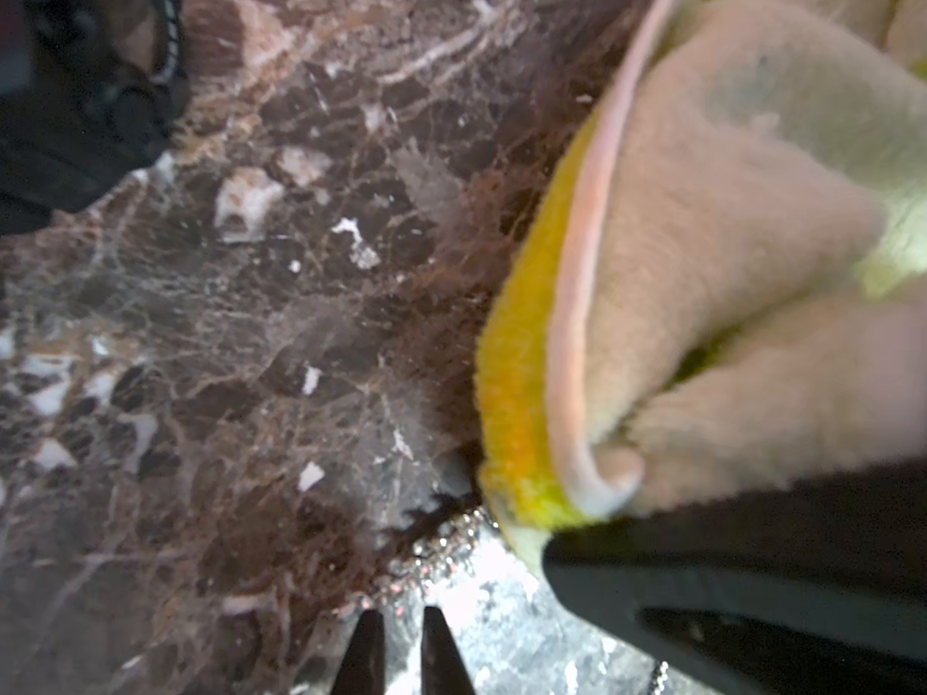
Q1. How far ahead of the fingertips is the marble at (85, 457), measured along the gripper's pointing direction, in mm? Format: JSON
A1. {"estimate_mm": 21}

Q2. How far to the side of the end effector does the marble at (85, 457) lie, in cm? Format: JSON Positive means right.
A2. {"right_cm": -6.5}

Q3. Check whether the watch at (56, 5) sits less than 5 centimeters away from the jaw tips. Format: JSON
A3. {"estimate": false}

